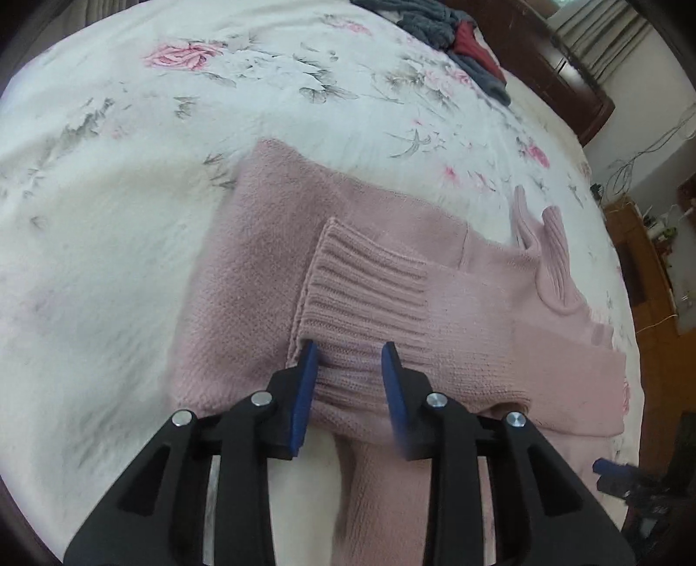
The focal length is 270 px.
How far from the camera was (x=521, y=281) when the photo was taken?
0.723 ft

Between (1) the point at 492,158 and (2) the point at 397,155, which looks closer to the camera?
(2) the point at 397,155

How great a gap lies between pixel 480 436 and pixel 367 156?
191 millimetres

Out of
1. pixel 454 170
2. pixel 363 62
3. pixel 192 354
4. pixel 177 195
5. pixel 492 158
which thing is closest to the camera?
pixel 192 354

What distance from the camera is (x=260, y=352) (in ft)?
0.330

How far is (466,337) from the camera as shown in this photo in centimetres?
13.7

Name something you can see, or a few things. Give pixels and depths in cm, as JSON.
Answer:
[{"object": "folded ribbed cuff", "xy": [360, 292], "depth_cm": 13.0}, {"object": "floral bedspread", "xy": [131, 217], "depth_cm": 9.4}]

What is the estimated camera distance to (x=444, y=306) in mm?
145

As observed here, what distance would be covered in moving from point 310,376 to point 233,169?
116 mm

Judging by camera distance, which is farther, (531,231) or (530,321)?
(531,231)

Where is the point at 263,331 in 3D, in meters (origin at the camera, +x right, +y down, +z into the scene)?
(-0.035, 0.018, 0.103)

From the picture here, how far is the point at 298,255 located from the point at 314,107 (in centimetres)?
15.3

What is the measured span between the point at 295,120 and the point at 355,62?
0.711 feet

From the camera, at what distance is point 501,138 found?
0.393m

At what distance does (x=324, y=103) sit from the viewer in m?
0.198

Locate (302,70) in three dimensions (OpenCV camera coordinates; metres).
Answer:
(-0.051, -0.232, 0.214)

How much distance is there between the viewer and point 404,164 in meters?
0.206

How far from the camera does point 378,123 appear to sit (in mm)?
218
